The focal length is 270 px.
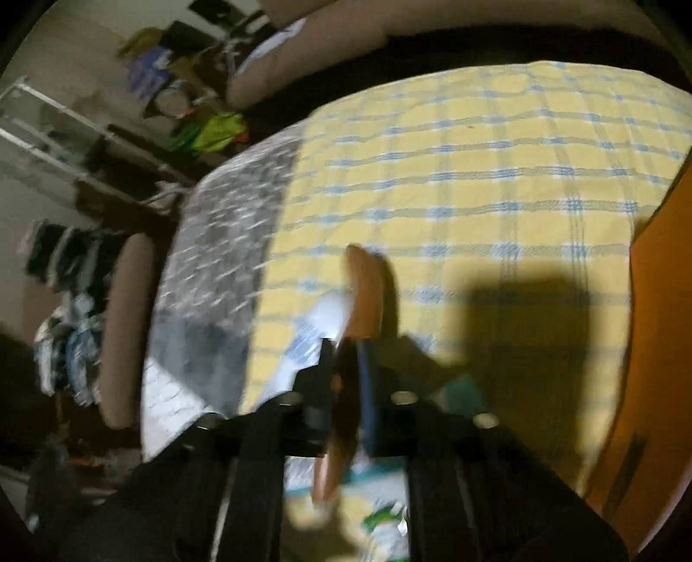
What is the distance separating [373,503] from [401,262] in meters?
0.159

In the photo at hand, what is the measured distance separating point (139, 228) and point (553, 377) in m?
1.076

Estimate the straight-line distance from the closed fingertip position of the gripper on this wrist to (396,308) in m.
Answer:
0.050

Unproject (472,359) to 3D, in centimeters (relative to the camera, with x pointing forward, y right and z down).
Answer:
(12.8, 6.9, 4.2)

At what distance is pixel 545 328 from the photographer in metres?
0.109

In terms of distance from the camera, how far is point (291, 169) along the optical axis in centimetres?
27.5

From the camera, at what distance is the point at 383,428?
6.9 centimetres

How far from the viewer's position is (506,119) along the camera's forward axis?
0.485 ft

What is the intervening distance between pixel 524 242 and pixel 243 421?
16.0 centimetres

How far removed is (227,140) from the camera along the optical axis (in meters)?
1.056

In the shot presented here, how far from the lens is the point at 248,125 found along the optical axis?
929 mm

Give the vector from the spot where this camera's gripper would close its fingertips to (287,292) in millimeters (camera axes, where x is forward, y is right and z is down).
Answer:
(88, -46, -28)

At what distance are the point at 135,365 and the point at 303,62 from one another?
107.8cm

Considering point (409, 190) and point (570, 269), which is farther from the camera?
point (409, 190)

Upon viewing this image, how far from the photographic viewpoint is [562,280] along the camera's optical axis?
0.109 m

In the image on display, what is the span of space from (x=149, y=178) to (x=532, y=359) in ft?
5.433

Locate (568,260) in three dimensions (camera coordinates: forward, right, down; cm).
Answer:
(10.8, 12.5, -1.1)

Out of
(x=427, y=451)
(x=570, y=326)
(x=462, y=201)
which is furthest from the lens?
(x=462, y=201)

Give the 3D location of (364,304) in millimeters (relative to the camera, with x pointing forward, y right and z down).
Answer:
(130, 11, 11)

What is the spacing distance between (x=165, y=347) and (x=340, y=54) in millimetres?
783

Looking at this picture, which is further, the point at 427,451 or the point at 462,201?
the point at 462,201

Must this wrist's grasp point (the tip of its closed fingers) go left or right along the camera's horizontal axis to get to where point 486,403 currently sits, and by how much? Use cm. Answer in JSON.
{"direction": "right", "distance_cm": 7.4}

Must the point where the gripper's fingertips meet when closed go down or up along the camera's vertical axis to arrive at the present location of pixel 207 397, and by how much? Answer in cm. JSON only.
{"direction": "down", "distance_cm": 9.1}

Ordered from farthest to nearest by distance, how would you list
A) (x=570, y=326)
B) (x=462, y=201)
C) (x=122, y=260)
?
(x=122, y=260) > (x=462, y=201) > (x=570, y=326)

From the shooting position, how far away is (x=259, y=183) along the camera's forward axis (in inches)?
12.11

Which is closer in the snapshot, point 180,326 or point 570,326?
point 570,326

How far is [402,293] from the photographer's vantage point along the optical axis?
16.3 centimetres
